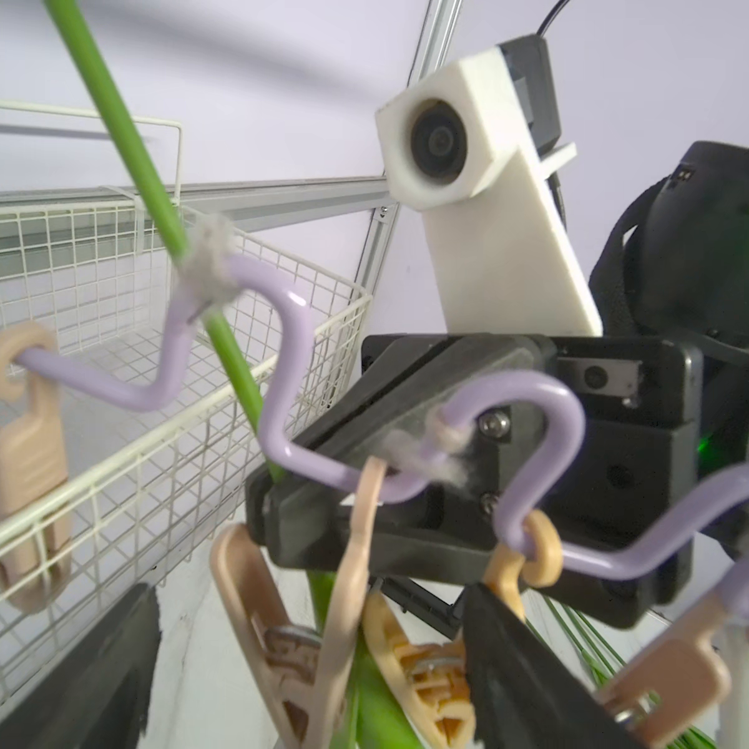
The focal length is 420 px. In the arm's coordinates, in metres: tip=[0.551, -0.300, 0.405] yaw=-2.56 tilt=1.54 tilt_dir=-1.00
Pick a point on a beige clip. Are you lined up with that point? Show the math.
Beige clip: at (297, 636)
Going straight down, the gripper lands at: (315, 606)
Gap right in the picture ≈ -0.004 m
Gap up in the picture ≈ -0.007 m
Picture right, in the arm's axes = (cos(yaw), sin(yaw)) = (cos(-2.56), sin(-2.56)) = (-0.836, -0.549)
Picture up, in the arm's axes = (-sin(yaw), cos(yaw)) = (0.549, -0.836)
Move = gap right * picture right + gap up * picture up = -0.004 * (-0.836, -0.549) + (-0.007) * (0.549, -0.836) = (0.000, 0.008) m
Target = tip + move = (0.551, -0.300) + (0.000, 0.008) = (0.551, -0.292) m
Length of the move = sqrt(0.000^2 + 0.008^2) = 0.008 m
Lined up (within 0.02 m)? 0.008 < 0.02, so yes
